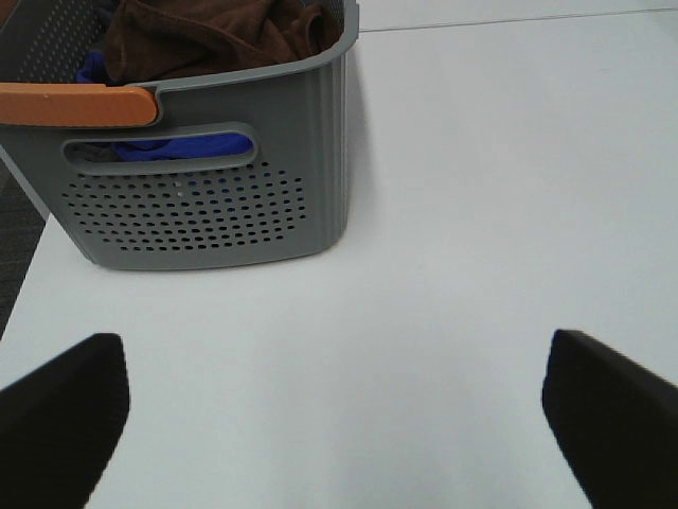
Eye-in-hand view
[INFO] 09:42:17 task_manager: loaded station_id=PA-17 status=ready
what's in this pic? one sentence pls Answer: A grey basket with brown and blue fabric in it on a white surface, seen between two dark gripper fingers.
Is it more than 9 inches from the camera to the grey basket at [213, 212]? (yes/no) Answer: yes
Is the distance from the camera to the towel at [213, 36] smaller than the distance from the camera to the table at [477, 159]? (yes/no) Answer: yes
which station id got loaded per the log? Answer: PA-17
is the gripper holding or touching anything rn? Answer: No, there's nothing between the fingers.
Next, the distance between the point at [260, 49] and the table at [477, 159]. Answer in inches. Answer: 9.1
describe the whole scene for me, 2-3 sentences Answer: A grey plastic basket with a perforated side and an orange handle sits at the upper left of a white surface. Brown and blue fabric is piled inside it. The rest of the surface is bare, and two dark gripper fingers show at the lower corners.
